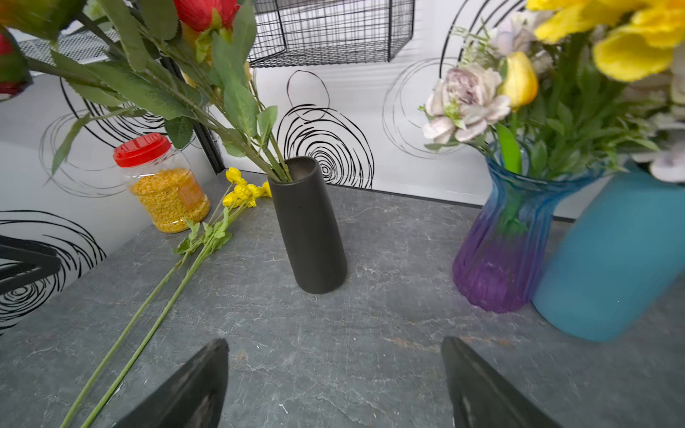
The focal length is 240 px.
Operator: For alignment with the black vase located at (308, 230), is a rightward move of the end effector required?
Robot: nope
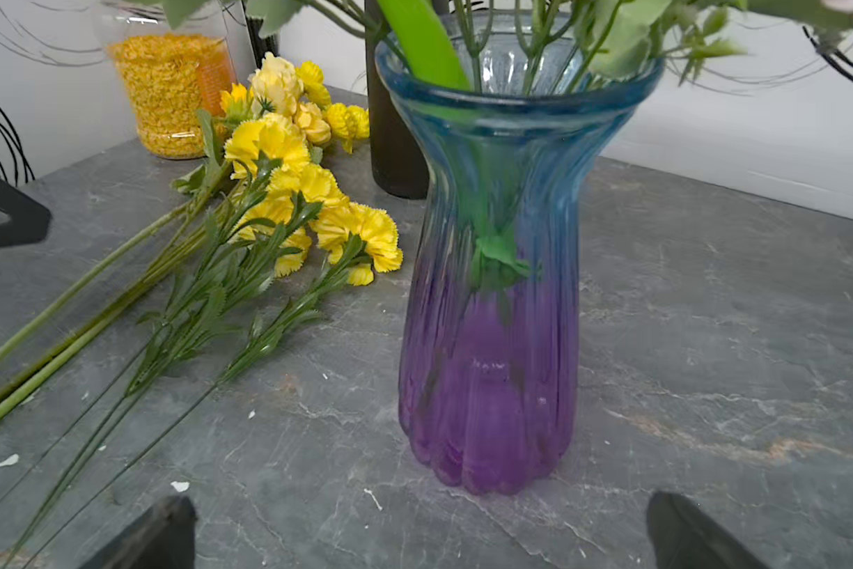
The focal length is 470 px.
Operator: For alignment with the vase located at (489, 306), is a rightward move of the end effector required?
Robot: yep
